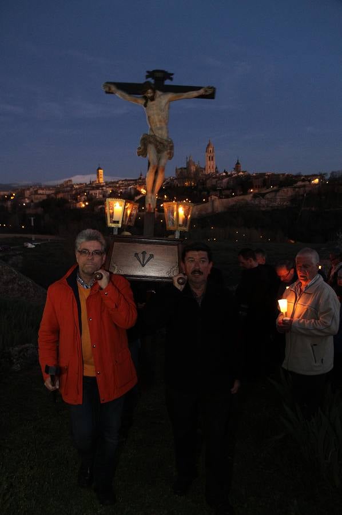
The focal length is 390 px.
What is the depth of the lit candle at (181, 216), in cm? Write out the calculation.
Edge pixels: (180, 205), (181, 224)
True span ≈ 28.8 cm
Span in the image = √((181 − 180)² + (224 − 205)²) = 19 px
Distance from the camera = focal length × true span ÷ span in the image = 390 × 28.8 ÷ 19 = 591.2 cm
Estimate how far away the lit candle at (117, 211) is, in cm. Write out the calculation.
Edge pixels: (119, 202), (118, 224)
True span ≈ 32.1 cm
Span in the image = √((119 − 118)² + (224 − 202)²) = 22 px
Distance from the camera = focal length × true span ÷ span in the image = 390 × 32.1 ÷ 22 = 569.0 cm
